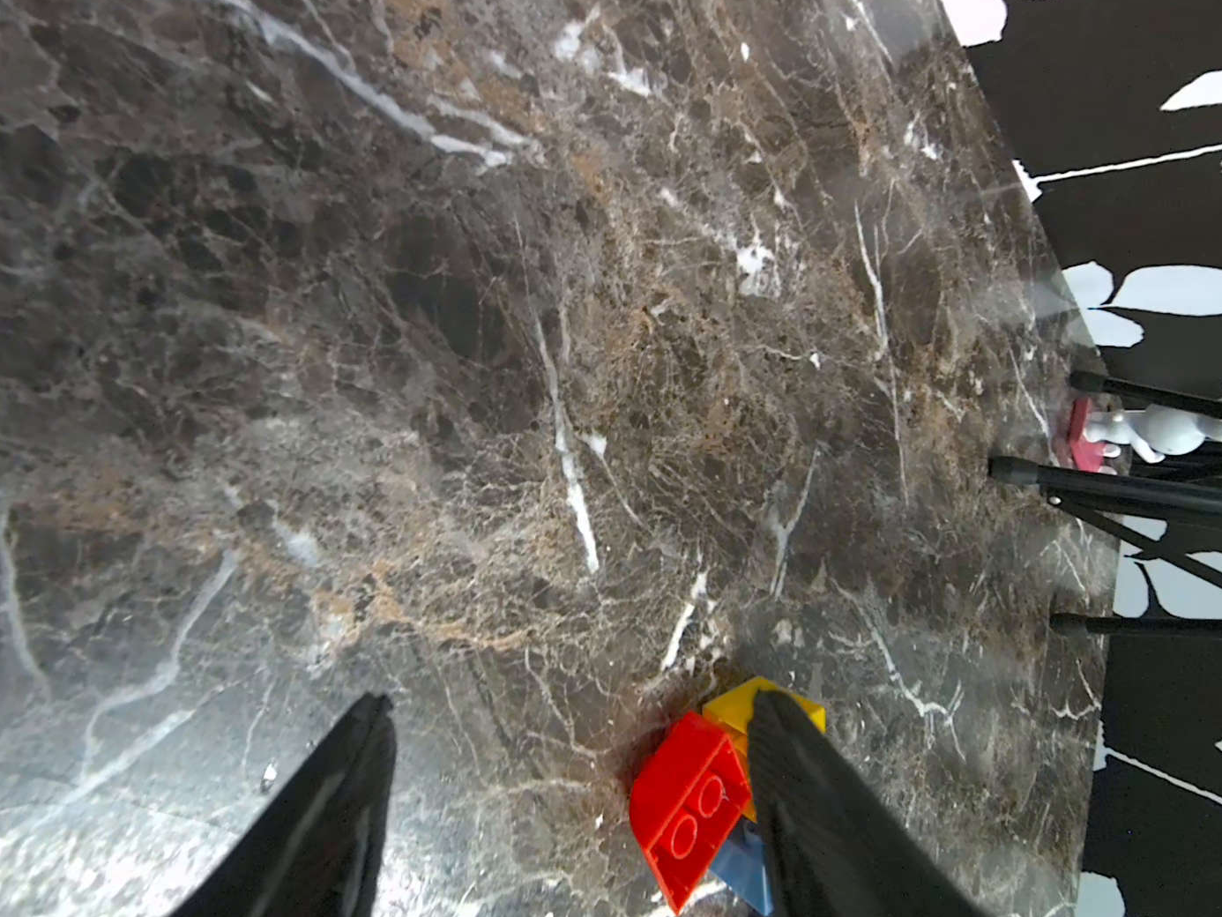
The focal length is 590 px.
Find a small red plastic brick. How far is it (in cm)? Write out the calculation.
Pixel: (692, 792)
Endpoints: (636, 780), (725, 838)
Size in the image = sqrt((725 - 636)**2 + (838 - 780)**2) = 106 px
True size ~ 4.0 cm
Distance = focal length * true size / size in the image = 590 * 4.0 / 106 = 22.3 cm
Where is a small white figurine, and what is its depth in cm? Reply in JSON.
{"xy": [1162, 432], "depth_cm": 48.4}
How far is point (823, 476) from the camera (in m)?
0.297
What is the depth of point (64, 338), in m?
0.123
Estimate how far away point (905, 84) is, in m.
0.345
